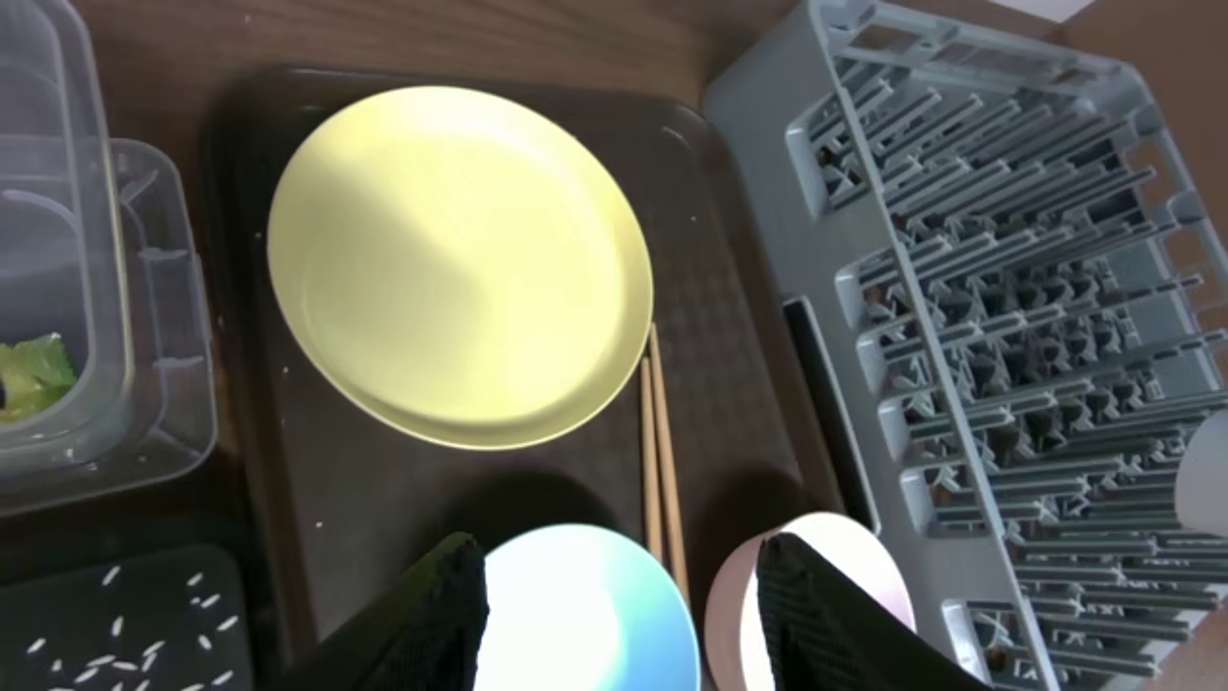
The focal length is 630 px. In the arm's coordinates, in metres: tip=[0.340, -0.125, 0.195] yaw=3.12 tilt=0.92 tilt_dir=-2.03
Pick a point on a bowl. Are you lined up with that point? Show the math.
Bowl: at (590, 630)
Going straight down, the gripper lands at: (382, 568)
Offset right in the picture ~ 0.096 m
Offset up in the picture ~ -0.026 m
Picture right, in the arm's axes = (cos(yaw), sin(yaw)) = (cos(3.12), sin(3.12)) = (-1.000, 0.022)
Picture up, in the arm's axes = (-sin(yaw), cos(yaw)) = (-0.022, -1.000)
Move = offset right * picture right + offset up * picture up = 0.096 * (-1.000, 0.022) + (-0.026) * (-0.022, -1.000) = (-0.095, 0.028) m
Target = tip + move = (0.340, -0.125) + (-0.095, 0.028) = (0.245, -0.097) m
Length of the move = sqrt((-0.095)**2 + 0.028**2) = 0.099 m
Lined up (within 0.02 m)? 0.099 >= 0.02, so no
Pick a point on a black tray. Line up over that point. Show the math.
Black tray: at (365, 492)
Going straight down, the gripper lands at: (382, 568)
Offset right in the picture ~ -0.011 m
Offset up in the picture ~ 0.031 m
Picture right, in the arm's axes = (cos(yaw), sin(yaw)) = (cos(3.12), sin(3.12)) = (-1.000, 0.022)
Picture up, in the arm's axes = (-sin(yaw), cos(yaw)) = (-0.022, -1.000)
Move = offset right * picture right + offset up * picture up = -0.011 * (-1.000, 0.022) + 0.031 * (-0.022, -1.000) = (0.010, -0.031) m
Target = tip + move = (0.340, -0.125) + (0.010, -0.031) = (0.350, -0.156) m
Length of the move = sqrt(0.010**2 + (-0.031)**2) = 0.033 m
Lined up already (within 0.02 m)? 0.033 >= 0.02, so no
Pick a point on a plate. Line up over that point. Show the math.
Plate: at (463, 269)
Going straight down, the gripper lands at: (382, 568)
Offset right in the picture ~ 0.020 m
Offset up in the picture ~ 0.141 m
Picture right, in the arm's axes = (cos(yaw), sin(yaw)) = (cos(3.12), sin(3.12)) = (-1.000, 0.022)
Picture up, in the arm's axes = (-sin(yaw), cos(yaw)) = (-0.022, -1.000)
Move = offset right * picture right + offset up * picture up = 0.020 * (-1.000, 0.022) + 0.141 * (-0.022, -1.000) = (-0.023, -0.141) m
Target = tip + move = (0.340, -0.125) + (-0.023, -0.141) = (0.317, -0.266) m
Length of the move = sqrt((-0.023)**2 + (-0.141)**2) = 0.143 m
Lined up already (within 0.02 m)? 0.143 >= 0.02, so no
